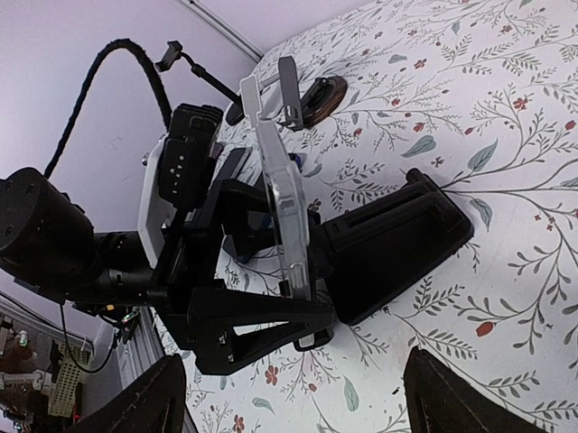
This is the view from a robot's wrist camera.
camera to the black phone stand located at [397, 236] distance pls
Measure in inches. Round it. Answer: approx. 8 inches
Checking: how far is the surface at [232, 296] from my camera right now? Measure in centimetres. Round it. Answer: approx. 15 centimetres
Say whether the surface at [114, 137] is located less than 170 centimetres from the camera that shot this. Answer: yes
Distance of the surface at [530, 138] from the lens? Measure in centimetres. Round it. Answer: approx. 17 centimetres
